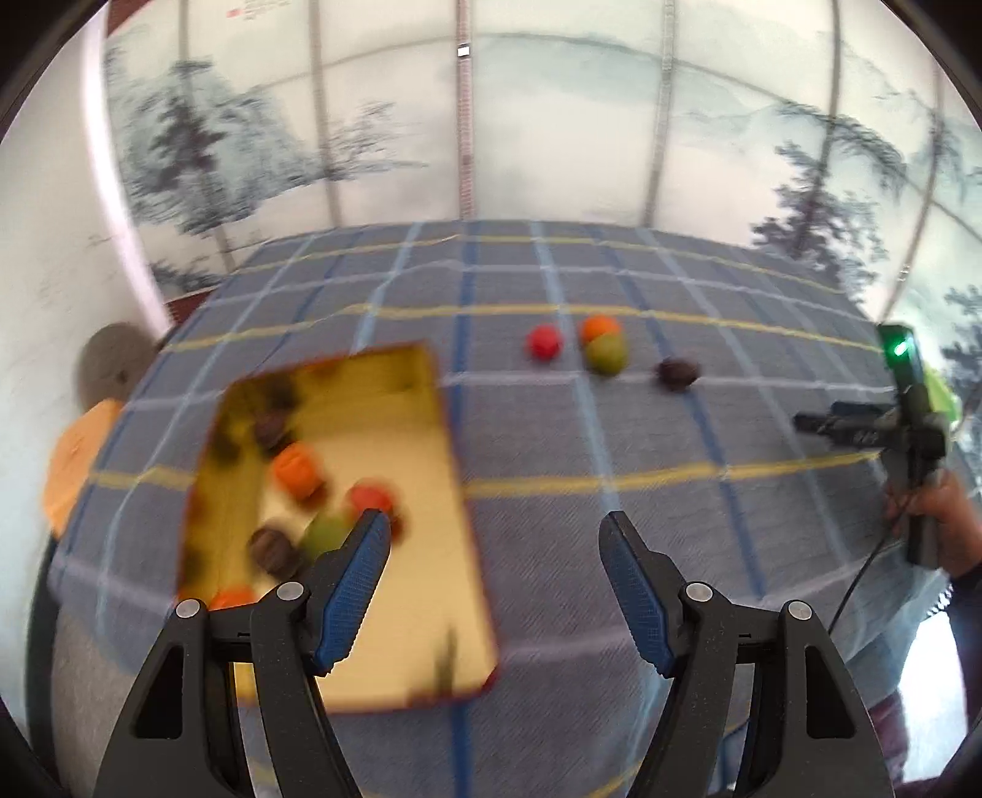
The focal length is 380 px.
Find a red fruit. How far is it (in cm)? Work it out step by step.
Position in the image: (545, 342)
Edge pixels: (541, 325), (547, 362)
Size in the image = √((547 − 541)² + (362 − 325)²) = 37 px
Real size ≈ 3.4 cm
Distance = focal length × real size ÷ size in the image = 380 × 3.4 ÷ 37 = 34.9 cm
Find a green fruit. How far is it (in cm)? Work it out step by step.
Position in the image: (606, 356)
Edge pixels: (583, 354), (627, 354)
Size in the image = 627 − 583 = 44 px
Real size ≈ 3.8 cm
Distance = focal length × real size ÷ size in the image = 380 × 3.8 ÷ 44 = 32.8 cm
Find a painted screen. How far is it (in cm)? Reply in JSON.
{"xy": [553, 123], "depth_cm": 70.7}
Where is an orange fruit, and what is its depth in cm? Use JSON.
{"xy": [600, 327], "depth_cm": 32.8}
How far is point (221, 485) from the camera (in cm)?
22.3
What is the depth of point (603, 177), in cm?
80.6
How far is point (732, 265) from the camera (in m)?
0.536
